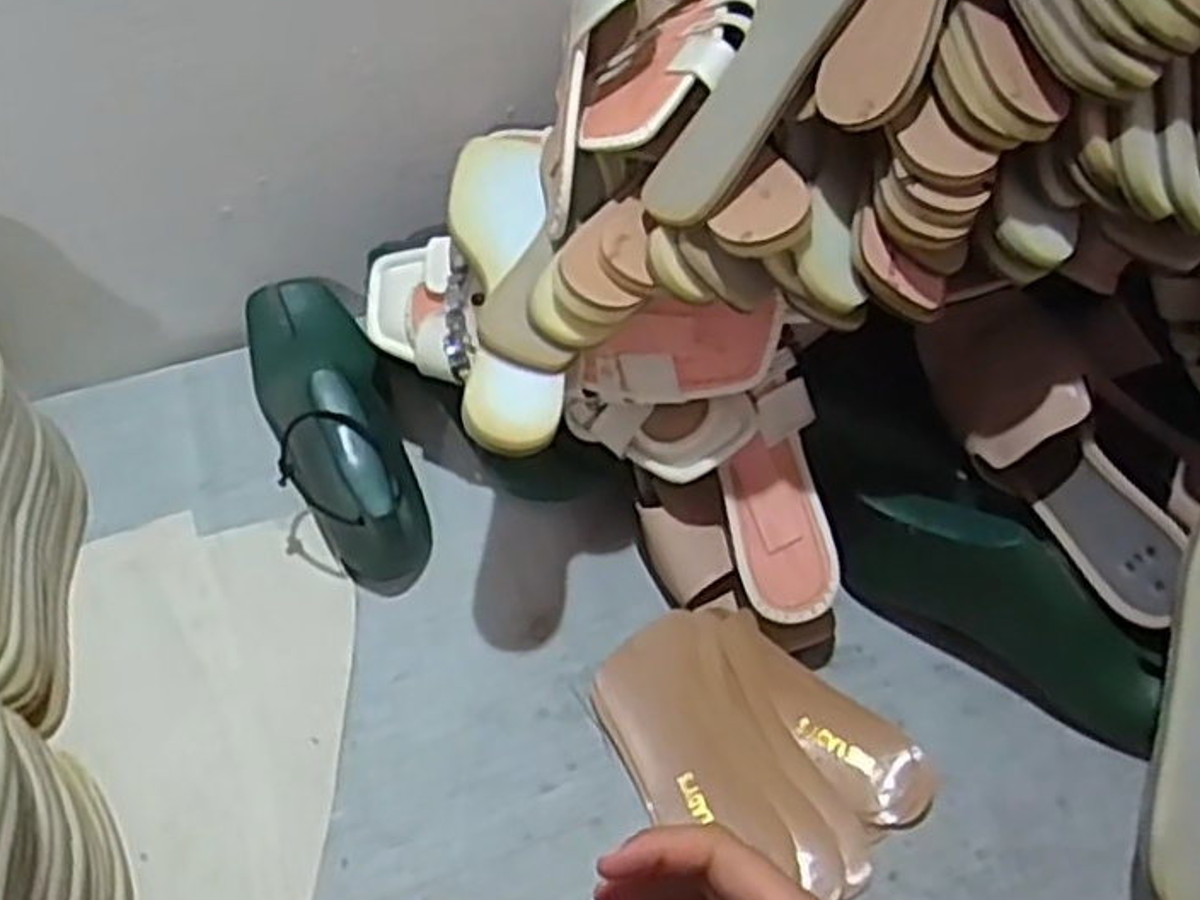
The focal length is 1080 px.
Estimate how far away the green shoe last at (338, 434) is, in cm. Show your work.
Edge pixels: (287, 279), (388, 593)
True size ≈ 22.1 cm
Size in the image = √((388 - 287)² + (593 - 279)²) = 330 px
Depth = focal length · true size / size in the image = 1080 · 22.1 / 330 = 72.3 cm
